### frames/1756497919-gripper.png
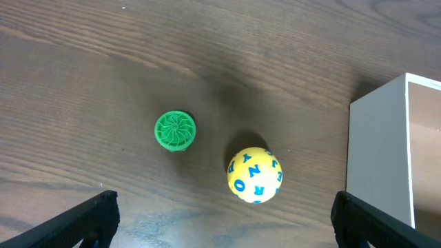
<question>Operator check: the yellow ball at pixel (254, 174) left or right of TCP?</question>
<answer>Right</answer>
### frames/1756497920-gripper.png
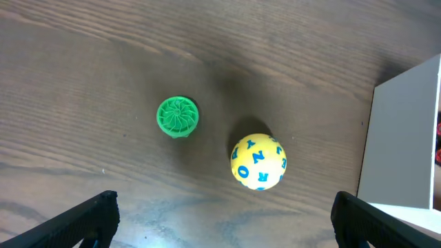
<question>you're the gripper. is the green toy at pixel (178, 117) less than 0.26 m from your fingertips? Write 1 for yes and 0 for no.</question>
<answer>1</answer>
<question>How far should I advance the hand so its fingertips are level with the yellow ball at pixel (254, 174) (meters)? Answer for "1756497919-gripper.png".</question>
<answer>0.124 m</answer>
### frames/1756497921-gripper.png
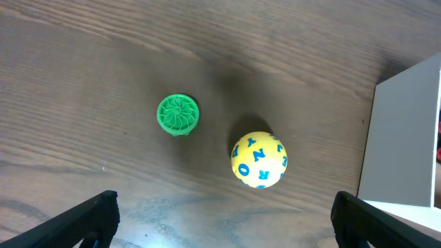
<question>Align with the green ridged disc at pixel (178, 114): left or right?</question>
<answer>Left</answer>
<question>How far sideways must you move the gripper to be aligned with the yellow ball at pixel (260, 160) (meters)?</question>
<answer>Right: 0.040 m</answer>
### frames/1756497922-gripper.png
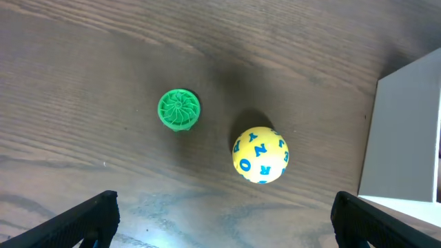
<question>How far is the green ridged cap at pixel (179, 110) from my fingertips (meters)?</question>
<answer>0.193 m</answer>
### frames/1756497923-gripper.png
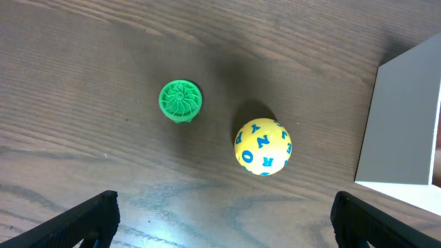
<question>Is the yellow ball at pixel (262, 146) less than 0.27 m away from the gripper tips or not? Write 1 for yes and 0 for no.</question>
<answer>1</answer>
